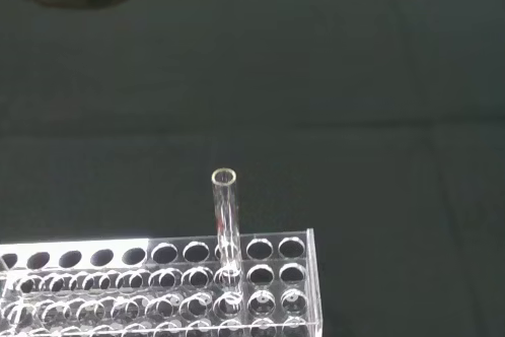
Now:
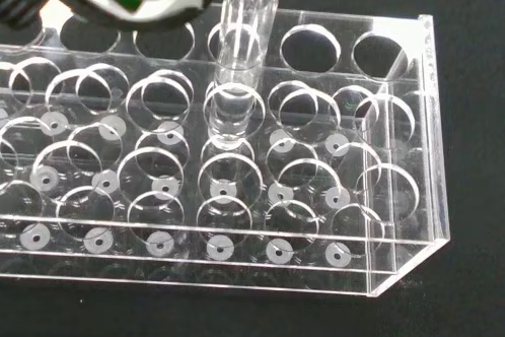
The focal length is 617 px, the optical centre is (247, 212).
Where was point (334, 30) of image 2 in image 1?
[270, 240]
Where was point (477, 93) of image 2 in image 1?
[367, 260]
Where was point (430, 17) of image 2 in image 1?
[311, 229]
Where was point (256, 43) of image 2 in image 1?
[235, 249]
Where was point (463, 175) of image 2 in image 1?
[363, 302]
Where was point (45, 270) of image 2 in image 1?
out of view
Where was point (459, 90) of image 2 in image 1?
[358, 260]
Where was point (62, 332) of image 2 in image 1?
out of view
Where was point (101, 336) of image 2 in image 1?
out of view
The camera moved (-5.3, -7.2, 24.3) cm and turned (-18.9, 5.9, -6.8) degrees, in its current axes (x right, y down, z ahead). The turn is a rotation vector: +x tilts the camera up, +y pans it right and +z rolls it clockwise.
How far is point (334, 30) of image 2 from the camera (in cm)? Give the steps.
Match in image 1: (270, 240)
Lens distortion: small
With the camera's turn undone = (270, 240) rotated by (18.9, -5.9, 6.8) degrees = (215, 31)
Parallax in x = 215 − 334 = -119 px
Pixels from centre = 215 − 247 = -32 px
Depth = (focal length × move right − pixels from centre × move ahead) ÷ parallax = (617 × (-5.3) − (-32) × 24.3) ÷ (-119) = (-3270.1 − (-777.6)) ÷ (-119) = -2492.5 ÷ (-119) = 20.9 cm
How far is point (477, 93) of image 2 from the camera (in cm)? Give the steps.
Match in image 1: (367, 260)
Lens distortion: small
With the camera's turn undone = (367, 260) rotated by (18.9, -5.9, 6.8) degrees = (310, 65)
Parallax in x = 310 − 477 = -167 px
Pixels from centre = 310 − 247 = 63 px
Depth = (focal length × move right − pixels from centre × move ahead) ÷ parallax = (617 × (-5.3) − 63 × 24.3) ÷ (-167) = (-3270.1 − 1530.9) ÷ (-167) = -4801 ÷ (-167) = 28.7 cm
